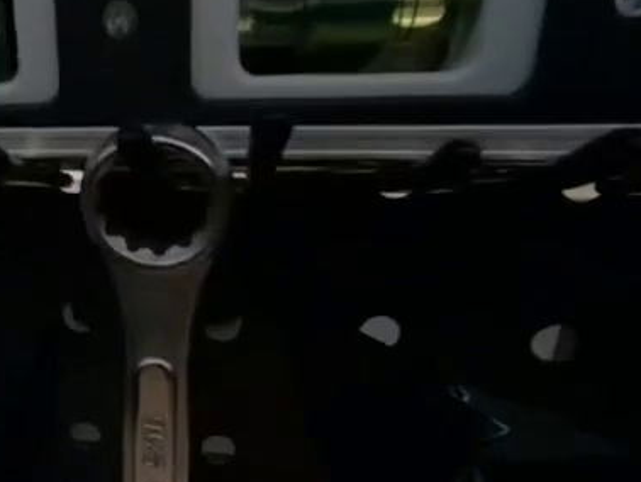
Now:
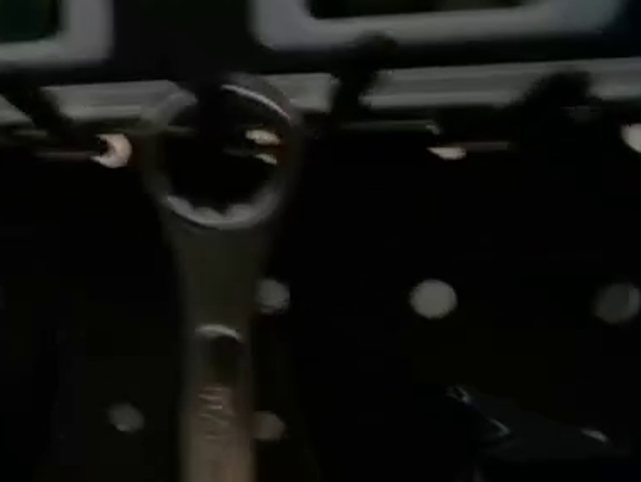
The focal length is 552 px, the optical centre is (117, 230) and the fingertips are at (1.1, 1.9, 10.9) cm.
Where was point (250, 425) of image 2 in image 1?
[189, 449]
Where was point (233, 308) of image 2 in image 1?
[170, 340]
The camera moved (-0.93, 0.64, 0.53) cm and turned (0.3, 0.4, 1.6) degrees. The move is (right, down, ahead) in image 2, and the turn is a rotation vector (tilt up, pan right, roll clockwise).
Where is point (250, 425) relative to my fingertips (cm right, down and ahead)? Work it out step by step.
Match in image 1: (189, 449)
Lens distortion: small
Without the rotation = (189, 449) rotated by (-0.3, -0.4, -1.6) degrees = (191, 450)
Disparity in x = 191 - 250 = -59 px
Pixels from centre = 191 - 117 = 74 px
Depth = (focal length * move right - pixels from centre * move ahead) / disparity = (552 * (-0.93) - 74 * 0.53) / (-59) = (-513.36 - 39.22) / (-59) = -552.58 / (-59) = 9.4 cm
Right of the camera = (x - centre x) * depth / focal length = (250 - 117) * 9.4 / 552 = 2.3 cm
Down from the camera = (y - centre y) * depth / focal length = (425 - 230) * 9.4 / 552 = 3.3 cm
Offset = (right, down, depth) - fingertips = (2.3, 3.3, 9.4) - (1.1, 1.9, 10.9) = (1.2, 1.4, -1.5) cm
Would the fingertips close on that exact spot? yes
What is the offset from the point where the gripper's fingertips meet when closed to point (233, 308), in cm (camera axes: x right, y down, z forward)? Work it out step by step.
Match in image 1: (170, 340)
Lens distortion: small
Without the rotation = (170, 340) rotated by (-0.3, -0.4, -1.6) degrees = (169, 341)
Disparity in x = 169 - 233 = -64 px
Pixels from centre = 169 - 117 = 52 px
Depth = (focal length * move right - pixels from centre * move ahead) / disparity = (552 * (-0.93) - 52 * 0.53) / (-64) = (-513.36 - 27.56) / (-64) = -540.92 / (-64) = 8.5 cm
Right of the camera = (x - centre x) * depth / focal length = (233 - 117) * 8.5 / 552 = 1.8 cm
Down from the camera = (y - centre y) * depth / focal length = (308 - 230) * 8.5 / 552 = 1.2 cm
Offset = (right, down, depth) - fingertips = (1.8, 1.2, 8.5) - (1.1, 1.9, 10.9) = (0.7, -0.7, -2.4) cm
Would the fingertips close on that exact spot? maybe
